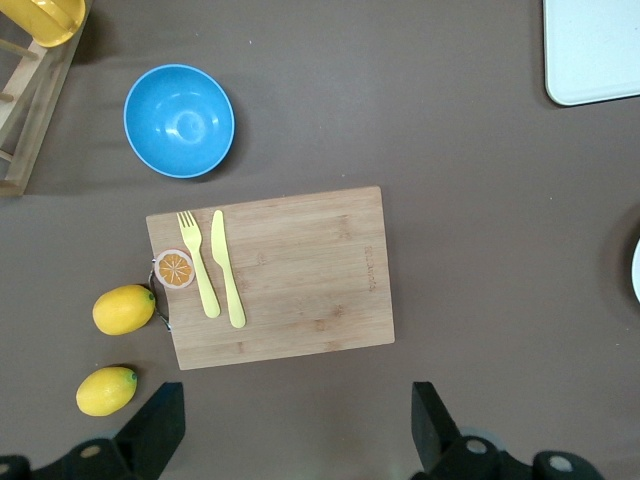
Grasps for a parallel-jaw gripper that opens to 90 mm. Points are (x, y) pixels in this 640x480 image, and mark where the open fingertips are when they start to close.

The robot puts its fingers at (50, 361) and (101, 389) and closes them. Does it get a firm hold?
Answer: No

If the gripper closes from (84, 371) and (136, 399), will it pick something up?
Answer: Yes

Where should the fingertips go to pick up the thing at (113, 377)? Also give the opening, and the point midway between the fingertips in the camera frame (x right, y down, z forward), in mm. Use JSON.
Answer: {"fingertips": [[85, 368], [134, 404]], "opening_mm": 89, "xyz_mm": [-316, 212, 571]}

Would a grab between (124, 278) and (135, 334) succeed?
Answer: Yes

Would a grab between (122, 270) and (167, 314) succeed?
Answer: No

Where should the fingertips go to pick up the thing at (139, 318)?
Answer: [[107, 282], [149, 329]]

